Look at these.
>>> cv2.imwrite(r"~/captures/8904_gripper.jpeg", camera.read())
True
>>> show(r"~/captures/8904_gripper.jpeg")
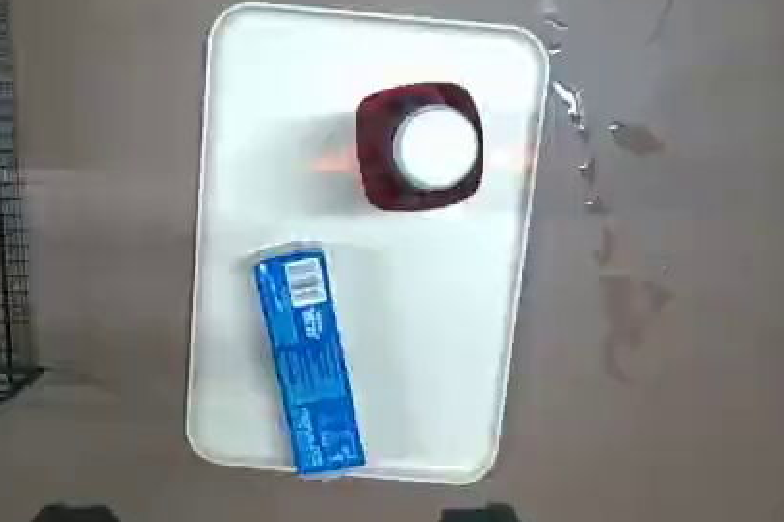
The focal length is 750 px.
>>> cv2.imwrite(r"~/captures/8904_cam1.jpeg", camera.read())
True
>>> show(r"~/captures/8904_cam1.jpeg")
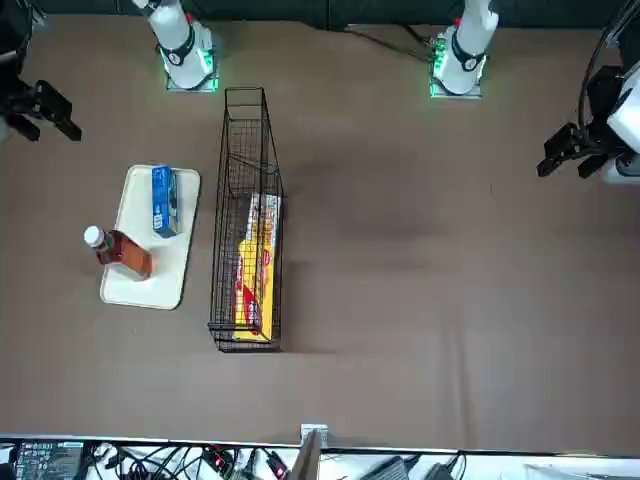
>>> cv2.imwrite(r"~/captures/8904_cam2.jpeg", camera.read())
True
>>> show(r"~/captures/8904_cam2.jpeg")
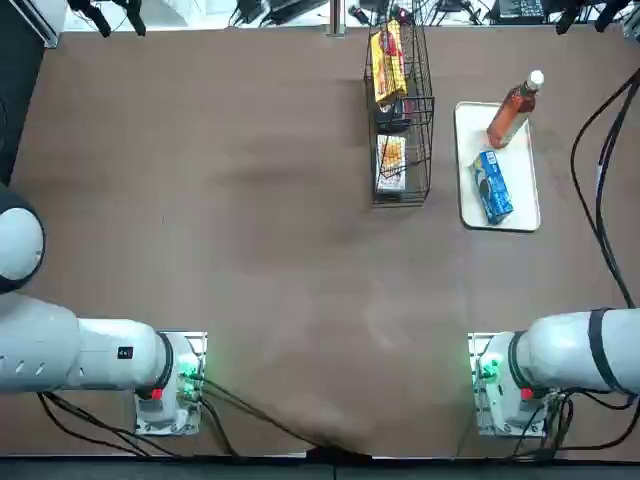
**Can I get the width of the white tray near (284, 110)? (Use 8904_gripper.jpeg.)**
10.7 inches.

